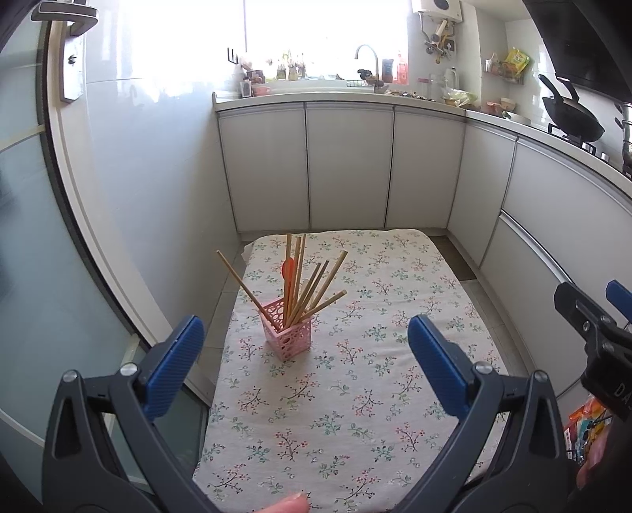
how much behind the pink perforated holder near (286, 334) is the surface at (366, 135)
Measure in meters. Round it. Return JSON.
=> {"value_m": 0.59}
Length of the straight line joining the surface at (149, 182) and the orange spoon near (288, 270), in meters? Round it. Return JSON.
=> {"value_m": 0.43}
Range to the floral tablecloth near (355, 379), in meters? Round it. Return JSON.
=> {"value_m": 0.40}
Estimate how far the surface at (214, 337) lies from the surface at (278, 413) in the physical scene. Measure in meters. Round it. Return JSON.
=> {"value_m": 0.58}
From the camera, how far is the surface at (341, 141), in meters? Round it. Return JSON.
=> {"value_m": 0.99}
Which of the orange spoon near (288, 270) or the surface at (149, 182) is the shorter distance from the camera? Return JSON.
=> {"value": "orange spoon near (288, 270)"}
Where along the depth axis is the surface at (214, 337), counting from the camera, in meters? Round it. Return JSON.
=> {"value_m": 0.84}
